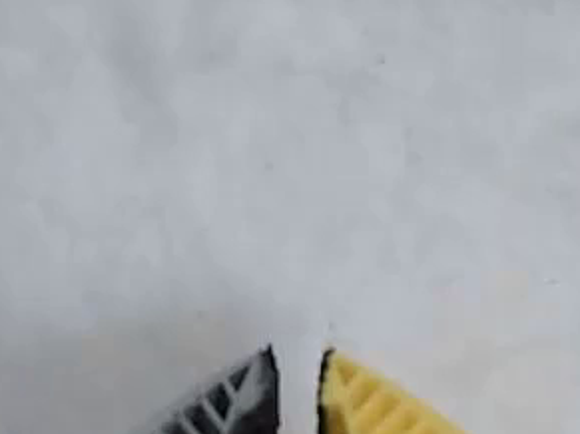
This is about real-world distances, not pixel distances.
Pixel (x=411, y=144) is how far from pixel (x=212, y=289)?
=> 52 millimetres.
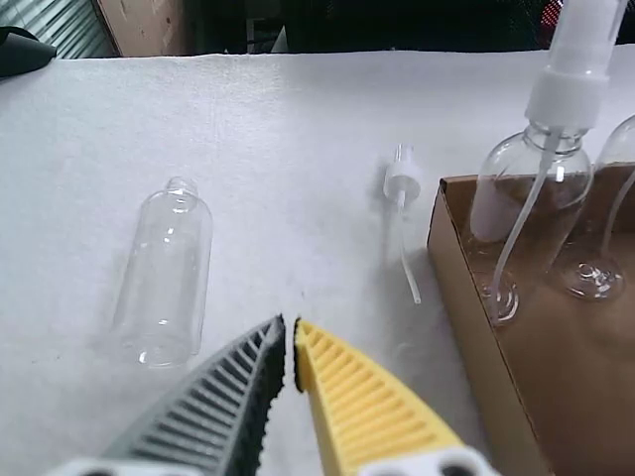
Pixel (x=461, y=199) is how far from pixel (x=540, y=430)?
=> 111 millimetres.
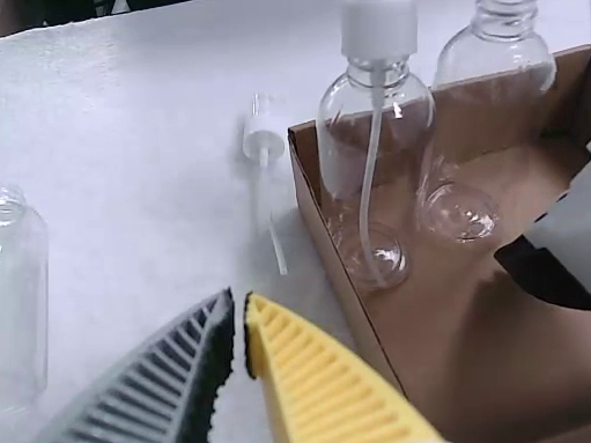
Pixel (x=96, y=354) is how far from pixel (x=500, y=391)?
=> 165 millimetres.
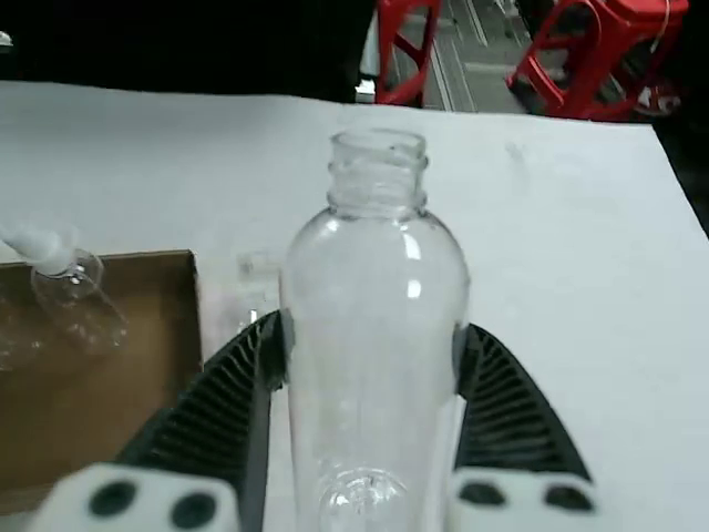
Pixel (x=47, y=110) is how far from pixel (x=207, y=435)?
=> 528 millimetres.
